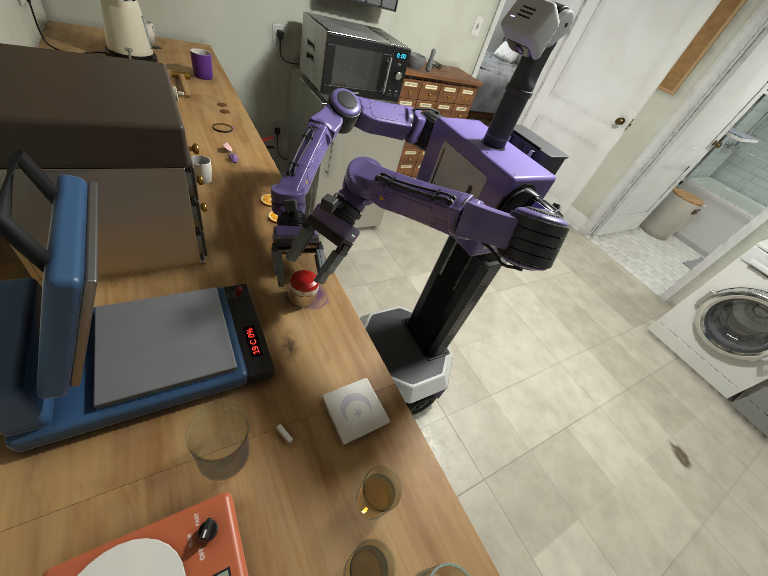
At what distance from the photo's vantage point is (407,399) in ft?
4.72

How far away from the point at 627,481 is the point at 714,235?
11.386 feet

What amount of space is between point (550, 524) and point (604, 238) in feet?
9.78

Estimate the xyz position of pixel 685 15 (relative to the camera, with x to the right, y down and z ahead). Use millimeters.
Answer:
(2040, -1844, 2291)

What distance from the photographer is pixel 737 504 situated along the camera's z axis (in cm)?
171.2

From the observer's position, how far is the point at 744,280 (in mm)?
2047

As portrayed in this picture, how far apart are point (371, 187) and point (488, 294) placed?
1910 mm

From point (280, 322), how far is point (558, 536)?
1.51m

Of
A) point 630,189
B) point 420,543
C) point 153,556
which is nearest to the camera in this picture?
point 153,556

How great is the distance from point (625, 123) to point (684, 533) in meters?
2.74

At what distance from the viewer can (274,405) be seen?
0.58 meters

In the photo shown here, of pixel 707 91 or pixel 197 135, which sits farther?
pixel 707 91

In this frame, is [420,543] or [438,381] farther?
[438,381]

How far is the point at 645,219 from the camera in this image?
3.88 meters

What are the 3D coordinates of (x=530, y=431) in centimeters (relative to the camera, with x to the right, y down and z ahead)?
(73.8, 72.3, 170.6)

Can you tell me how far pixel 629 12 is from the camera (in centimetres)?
251.7

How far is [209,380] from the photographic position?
0.55 meters

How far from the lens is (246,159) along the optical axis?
1108mm

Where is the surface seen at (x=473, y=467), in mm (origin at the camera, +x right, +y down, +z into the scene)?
(399, 799, 1508)

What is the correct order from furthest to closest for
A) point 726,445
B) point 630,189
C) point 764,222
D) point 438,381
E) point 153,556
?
point 630,189, point 764,222, point 726,445, point 438,381, point 153,556

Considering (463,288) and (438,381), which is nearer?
(463,288)

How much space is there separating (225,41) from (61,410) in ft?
6.90

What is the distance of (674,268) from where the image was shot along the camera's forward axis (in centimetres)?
339.5
